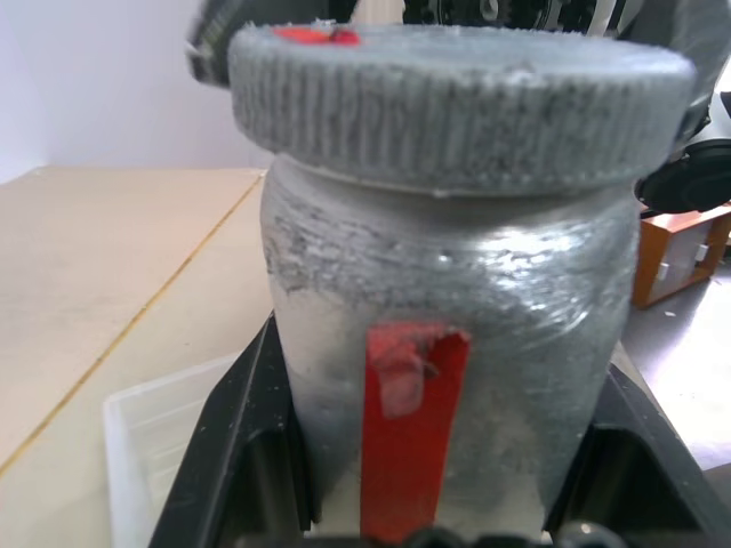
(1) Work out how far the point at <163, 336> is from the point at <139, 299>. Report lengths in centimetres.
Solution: Approx. 6.5 cm
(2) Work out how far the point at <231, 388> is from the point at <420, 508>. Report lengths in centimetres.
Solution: Approx. 3.1 cm
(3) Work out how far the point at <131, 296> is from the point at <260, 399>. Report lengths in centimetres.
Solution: Approx. 39.0 cm
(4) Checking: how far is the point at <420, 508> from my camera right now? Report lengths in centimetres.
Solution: Approx. 6.0 cm
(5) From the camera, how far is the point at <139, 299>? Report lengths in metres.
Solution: Approx. 0.395 m
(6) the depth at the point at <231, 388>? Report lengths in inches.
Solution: Approx. 2.6 in
